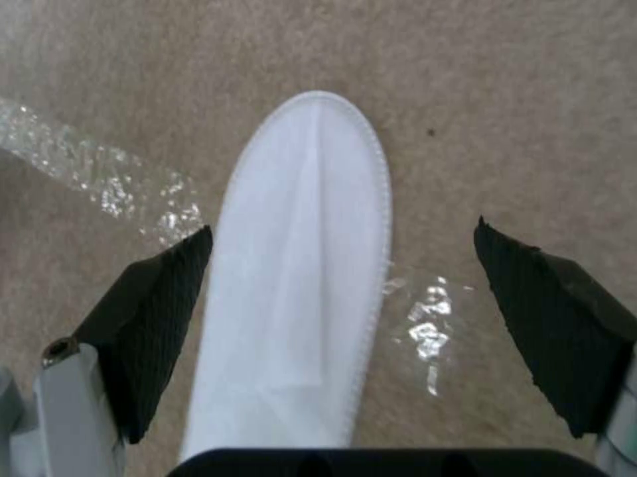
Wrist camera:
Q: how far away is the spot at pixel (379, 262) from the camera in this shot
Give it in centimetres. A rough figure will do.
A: 17 centimetres
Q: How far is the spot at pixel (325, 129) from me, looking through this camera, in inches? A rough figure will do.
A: 7 inches
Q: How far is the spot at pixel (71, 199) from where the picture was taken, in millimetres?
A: 286 millimetres
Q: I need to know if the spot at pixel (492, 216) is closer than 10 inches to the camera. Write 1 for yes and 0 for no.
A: 1
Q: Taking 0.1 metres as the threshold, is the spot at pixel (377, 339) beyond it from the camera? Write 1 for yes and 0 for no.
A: 1
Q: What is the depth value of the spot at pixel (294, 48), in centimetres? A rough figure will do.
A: 23 centimetres
